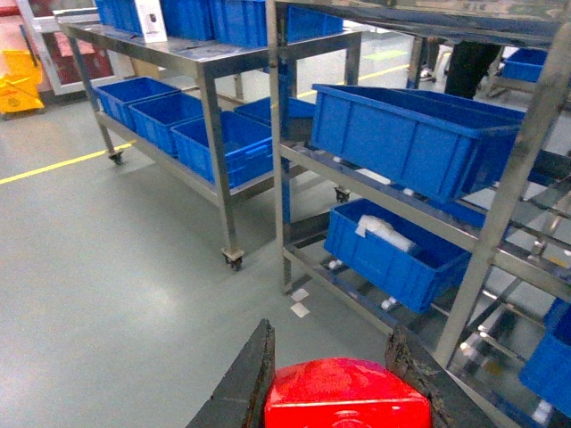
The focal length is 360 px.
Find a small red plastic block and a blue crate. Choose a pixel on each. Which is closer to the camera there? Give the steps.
Small red plastic block: at (340, 392), depth ≈ 7.1 cm
Blue crate: at (444, 151), depth ≈ 76.0 cm
Compare the depths: 7.1 < 76.0
Closer: small red plastic block
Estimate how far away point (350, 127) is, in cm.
93.6
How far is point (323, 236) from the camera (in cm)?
148.0
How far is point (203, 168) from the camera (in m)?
1.49
